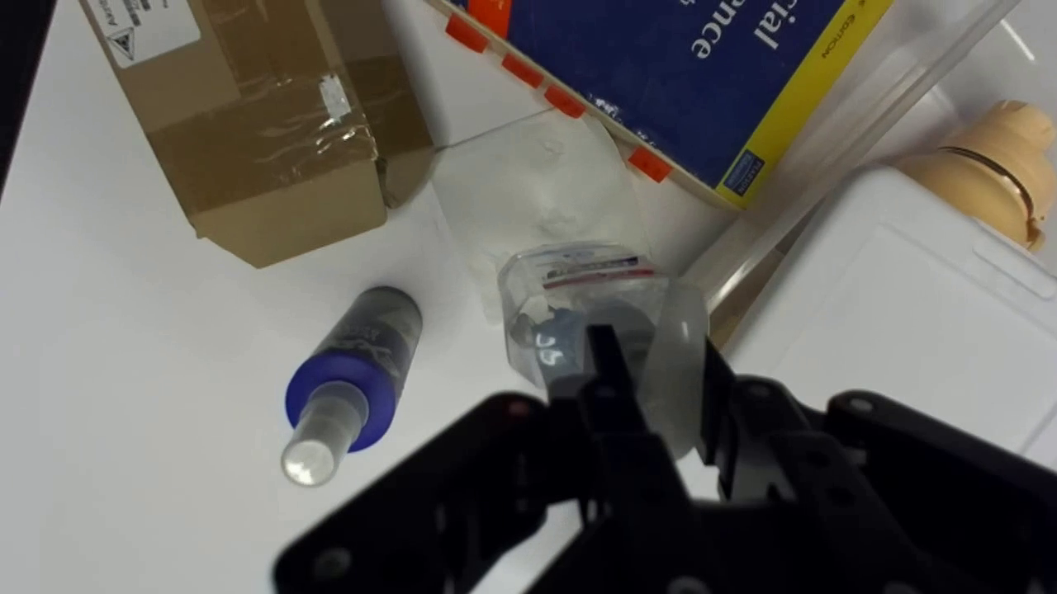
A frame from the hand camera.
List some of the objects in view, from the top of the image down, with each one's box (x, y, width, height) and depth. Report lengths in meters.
1. brown cardboard box: [82, 0, 352, 267]; 0.325 m
2. white plastic container: [685, 0, 372, 311]; 0.382 m
3. blue book: [440, 0, 453, 208]; 0.359 m
4. orange bottle: [896, 101, 161, 150]; 0.347 m
5. white tissue: [432, 111, 218, 212]; 0.402 m
6. white plastic container: [726, 167, 331, 302]; 0.305 m
7. blue spray bottle: [282, 287, 140, 199]; 0.266 m

